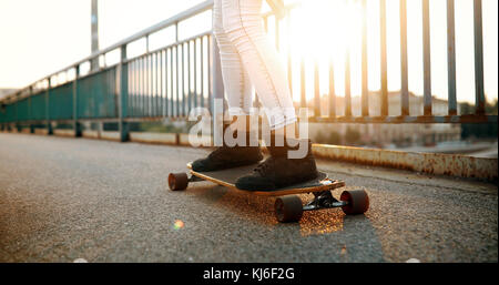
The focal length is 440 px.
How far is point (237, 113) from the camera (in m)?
1.573
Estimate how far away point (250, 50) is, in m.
1.356
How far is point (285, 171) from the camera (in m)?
1.223
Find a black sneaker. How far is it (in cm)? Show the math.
Position in the image: (279, 171)
Edge pixels: (235, 184), (314, 160)
Apparent span = sqrt((314 - 235)^2 + (184 - 160)^2) = 83 px
True span ≈ 23.1 cm
Distance from the camera = focal length * true span / apparent span = 440 * 23.1 / 83 = 122.5 cm
